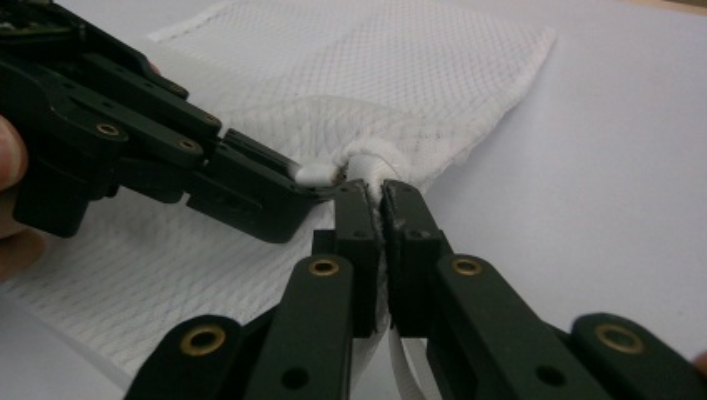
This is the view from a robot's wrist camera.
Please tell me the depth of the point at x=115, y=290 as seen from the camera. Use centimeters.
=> around 15.6 centimeters
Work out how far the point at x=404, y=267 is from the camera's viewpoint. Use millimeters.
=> around 77 millimeters
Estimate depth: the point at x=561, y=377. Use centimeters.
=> around 4.6 centimeters
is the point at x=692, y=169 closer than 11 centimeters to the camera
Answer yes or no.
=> no
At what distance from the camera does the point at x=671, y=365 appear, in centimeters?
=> around 4.9 centimeters
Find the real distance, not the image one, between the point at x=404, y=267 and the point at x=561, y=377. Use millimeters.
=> around 36 millimeters
